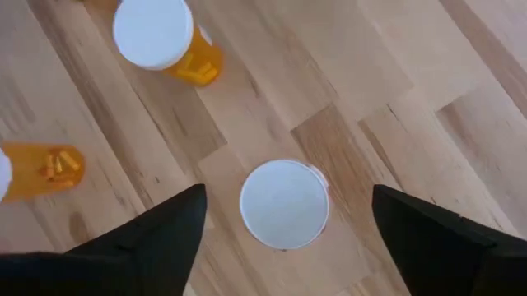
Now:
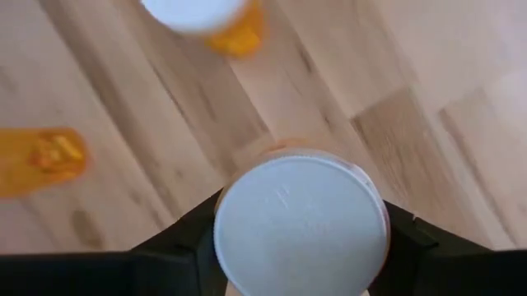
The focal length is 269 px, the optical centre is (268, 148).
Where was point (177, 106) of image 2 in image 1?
[156, 125]
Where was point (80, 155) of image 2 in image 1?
[78, 167]
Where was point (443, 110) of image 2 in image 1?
[361, 121]
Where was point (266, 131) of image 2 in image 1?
[224, 143]
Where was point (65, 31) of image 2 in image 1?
[72, 70]
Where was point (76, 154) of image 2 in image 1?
[75, 166]
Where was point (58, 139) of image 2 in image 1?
[62, 153]
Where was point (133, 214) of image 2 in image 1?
[120, 215]
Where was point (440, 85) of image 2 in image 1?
[358, 102]
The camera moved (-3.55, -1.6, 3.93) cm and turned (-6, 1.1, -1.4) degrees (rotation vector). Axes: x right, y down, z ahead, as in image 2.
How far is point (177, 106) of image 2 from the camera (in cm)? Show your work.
In image 1: (156, 125)
Lens distortion: small
With the camera's turn undone = (156, 125) rotated by (6, -1.1, 1.4) degrees = (149, 93)
Parallax in x = 149 - 177 = -28 px
Pixels from centre = 149 - 268 = -119 px
Depth = (focal length * move right - pixels from centre * move ahead) / parallax = (269 * (-3.55) - (-119) * 3.93) / (-28) = (-954.95 - (-467.67)) / (-28) = -487.28 / (-28) = 17.4 cm
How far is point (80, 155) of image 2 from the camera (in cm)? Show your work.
In image 1: (78, 167)
Lens distortion: small
With the camera's turn undone = (78, 167) rotated by (6, -1.1, 1.4) degrees = (70, 134)
Parallax in y = 134 - 155 = -21 px
Pixels from centre = 134 - 148 = -14 px
Depth = (focal length * move down - pixels from centre * move ahead) / parallax = (269 * (-1.6) - (-14) * 3.93) / (-21) = (-430.4 - (-55.02)) / (-21) = -375.38 / (-21) = 17.9 cm
